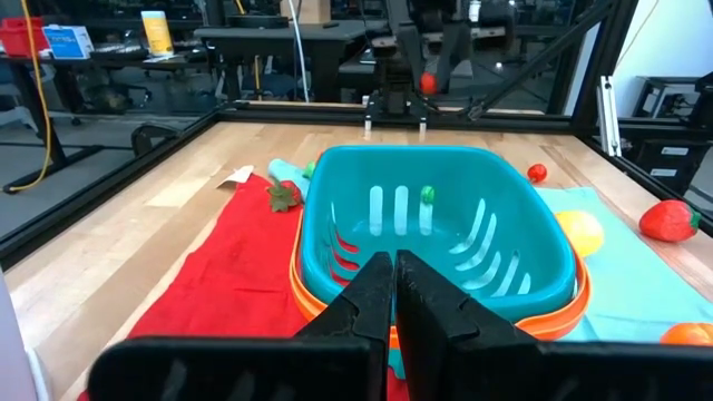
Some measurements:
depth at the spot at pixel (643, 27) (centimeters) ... 287.7
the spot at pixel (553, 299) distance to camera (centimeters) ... 18.0
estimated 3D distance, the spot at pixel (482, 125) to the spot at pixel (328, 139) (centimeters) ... 30.6
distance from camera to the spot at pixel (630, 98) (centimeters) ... 313.5
